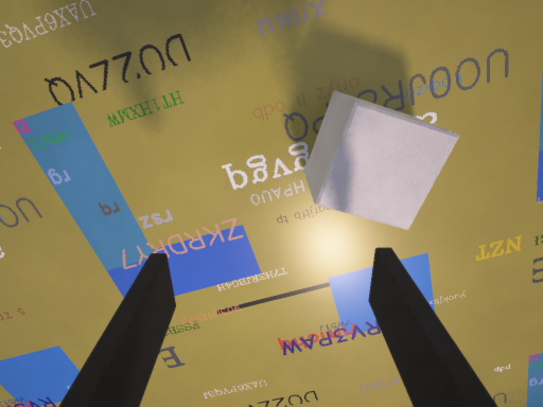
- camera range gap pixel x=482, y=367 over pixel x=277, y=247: 4.8 cm.
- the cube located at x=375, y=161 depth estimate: 12.9 cm.
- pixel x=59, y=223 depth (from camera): 18.9 cm.
